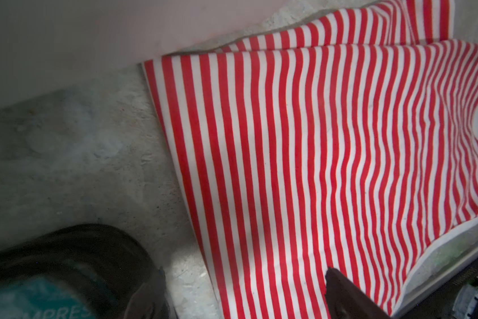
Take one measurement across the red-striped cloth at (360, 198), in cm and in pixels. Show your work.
True size ≈ 23.7 cm
Edge pixels: (312, 21), (392, 311)
Size in the image = √((392 - 312)² + (311 - 21)²) = 301 px
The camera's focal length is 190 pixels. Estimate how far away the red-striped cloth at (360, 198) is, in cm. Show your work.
Depth = focal length · true size / size in the image = 190 · 23.7 / 301 = 15.0 cm
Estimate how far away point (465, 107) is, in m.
0.177
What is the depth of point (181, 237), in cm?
12.0
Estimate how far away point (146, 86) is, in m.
0.106
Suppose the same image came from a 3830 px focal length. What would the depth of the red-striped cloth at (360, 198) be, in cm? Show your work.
Depth = focal length · true size / size in the image = 3830 · 23.7 / 301 = 301.6 cm
